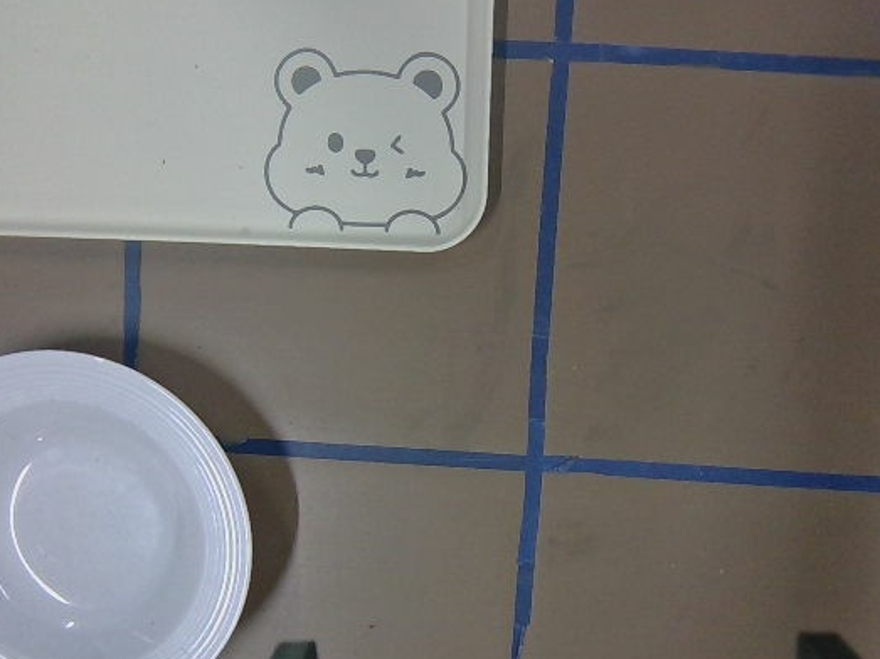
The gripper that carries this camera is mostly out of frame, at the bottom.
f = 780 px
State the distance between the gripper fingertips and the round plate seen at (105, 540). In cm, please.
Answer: 40.2
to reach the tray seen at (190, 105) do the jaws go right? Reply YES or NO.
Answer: NO
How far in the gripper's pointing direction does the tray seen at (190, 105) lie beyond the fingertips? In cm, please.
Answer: 30.6
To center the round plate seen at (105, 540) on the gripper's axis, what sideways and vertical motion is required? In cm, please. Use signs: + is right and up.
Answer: (-24.9, -7.8)
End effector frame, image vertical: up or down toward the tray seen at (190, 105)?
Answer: up
